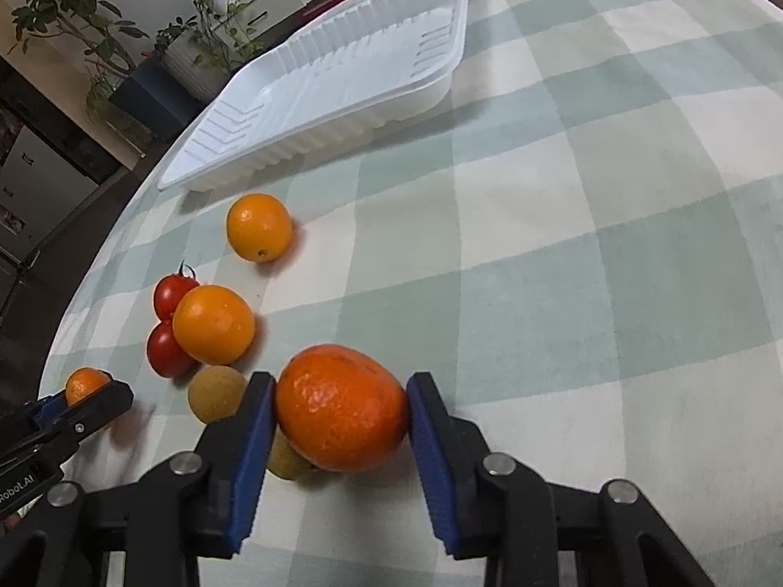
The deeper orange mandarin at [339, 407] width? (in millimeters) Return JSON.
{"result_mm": 37}

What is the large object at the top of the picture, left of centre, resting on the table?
It is an empty white tray with ridged sides.

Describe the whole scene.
A gripper with blue-lined fingers holds a deep orange fruit above a table with a green and white checked cloth, while another gripper at the left holds a small orange item. Other orange fruits, two red tomatoes and some brownish round items lie nearby, with an empty white tray beyond them. Potted plants and a dark floor are visible in the background.

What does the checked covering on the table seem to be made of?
Woven fabric

